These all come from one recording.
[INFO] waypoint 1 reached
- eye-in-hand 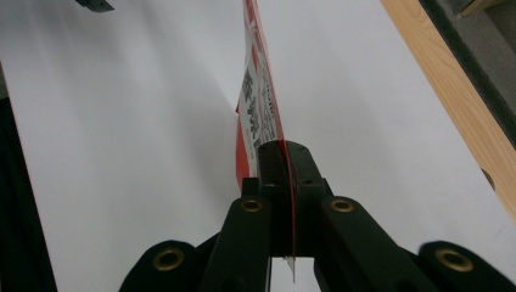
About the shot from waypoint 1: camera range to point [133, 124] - 30.2 centimetres.
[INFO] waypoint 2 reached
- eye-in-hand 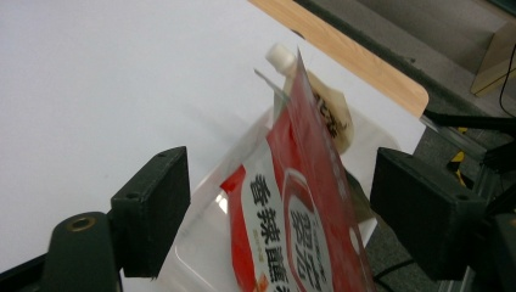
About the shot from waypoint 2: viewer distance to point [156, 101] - 34.3 centimetres.
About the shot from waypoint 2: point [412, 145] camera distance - 38.5 centimetres.
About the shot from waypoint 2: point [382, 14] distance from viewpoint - 146.7 centimetres.
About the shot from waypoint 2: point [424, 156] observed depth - 115.5 centimetres.
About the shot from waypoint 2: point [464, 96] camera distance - 131.8 centimetres.
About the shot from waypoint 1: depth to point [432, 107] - 35.5 centimetres.
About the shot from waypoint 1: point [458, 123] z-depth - 37.7 centimetres.
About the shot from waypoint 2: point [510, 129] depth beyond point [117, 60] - 66.7 centimetres.
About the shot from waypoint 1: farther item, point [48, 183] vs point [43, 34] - Point [43, 34].
